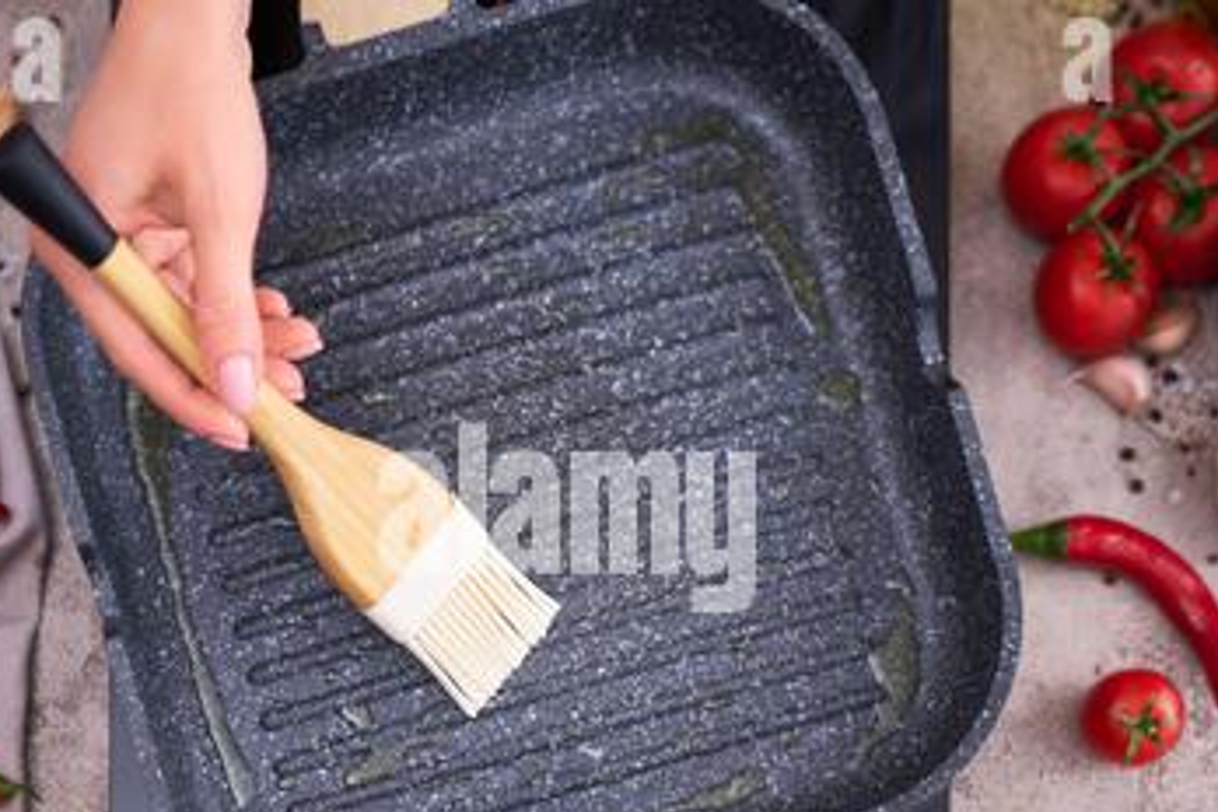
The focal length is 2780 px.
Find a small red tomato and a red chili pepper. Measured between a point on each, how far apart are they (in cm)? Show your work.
Small red tomato: at (1195, 215), depth ≈ 86.7 cm
Red chili pepper: at (1156, 582), depth ≈ 90.0 cm
Difference in the image plane ≈ 11.5 cm
Depth difference = 90.0 − 86.7 = 3.3 cm
Distance = √(difference in the image plane² + depth difference²) = √(11.5² + 3.3²) = 12.0 cm
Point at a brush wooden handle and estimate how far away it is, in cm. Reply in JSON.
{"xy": [302, 449], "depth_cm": 79.9}
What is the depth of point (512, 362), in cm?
86.4
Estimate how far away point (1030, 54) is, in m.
0.920
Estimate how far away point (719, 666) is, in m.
0.854
